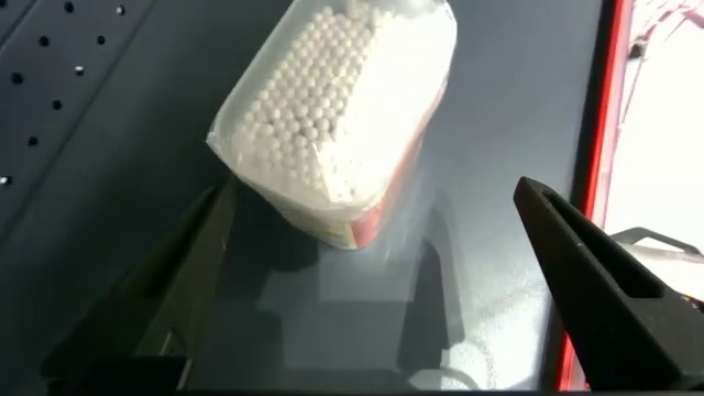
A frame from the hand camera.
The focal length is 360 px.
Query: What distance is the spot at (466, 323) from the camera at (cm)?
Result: 17.7 centimetres
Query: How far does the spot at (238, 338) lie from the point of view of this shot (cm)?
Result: 18.4 centimetres
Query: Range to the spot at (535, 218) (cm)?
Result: 12.9 centimetres
